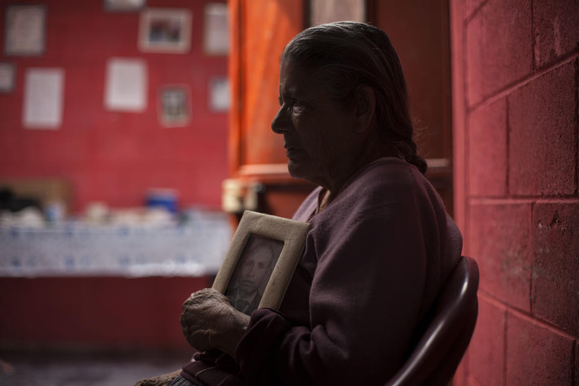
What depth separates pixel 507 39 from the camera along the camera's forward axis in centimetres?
117

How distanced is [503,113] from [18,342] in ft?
12.7

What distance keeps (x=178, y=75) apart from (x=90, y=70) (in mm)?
726

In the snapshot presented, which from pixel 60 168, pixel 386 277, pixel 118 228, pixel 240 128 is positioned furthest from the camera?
pixel 60 168

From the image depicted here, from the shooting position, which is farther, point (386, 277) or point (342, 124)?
point (342, 124)

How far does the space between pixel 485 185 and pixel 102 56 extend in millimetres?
3439

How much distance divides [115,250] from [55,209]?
682 millimetres

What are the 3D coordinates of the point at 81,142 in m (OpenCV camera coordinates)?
(-1.74, -0.43, 3.81)

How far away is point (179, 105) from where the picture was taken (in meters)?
3.85

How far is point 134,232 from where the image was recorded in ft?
10.3

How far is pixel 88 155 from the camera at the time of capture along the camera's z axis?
3.80 m

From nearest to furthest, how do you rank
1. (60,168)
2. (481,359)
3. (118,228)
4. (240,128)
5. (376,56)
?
(376,56) < (481,359) < (240,128) < (118,228) < (60,168)

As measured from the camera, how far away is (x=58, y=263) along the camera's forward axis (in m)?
3.08

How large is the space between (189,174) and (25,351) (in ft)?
6.16

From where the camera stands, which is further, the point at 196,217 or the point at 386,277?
the point at 196,217

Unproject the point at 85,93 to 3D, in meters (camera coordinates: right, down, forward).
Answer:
(-1.71, -0.83, 3.82)

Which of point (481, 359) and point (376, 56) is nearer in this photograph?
point (376, 56)

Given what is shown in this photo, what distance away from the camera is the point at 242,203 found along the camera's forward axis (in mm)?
2104

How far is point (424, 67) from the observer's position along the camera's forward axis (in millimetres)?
1863

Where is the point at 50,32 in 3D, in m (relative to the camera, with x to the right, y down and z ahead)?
(-1.98, -1.33, 3.77)

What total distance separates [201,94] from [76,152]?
1145mm

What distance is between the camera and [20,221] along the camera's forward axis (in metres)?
3.18

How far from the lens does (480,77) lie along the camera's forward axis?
1.41m
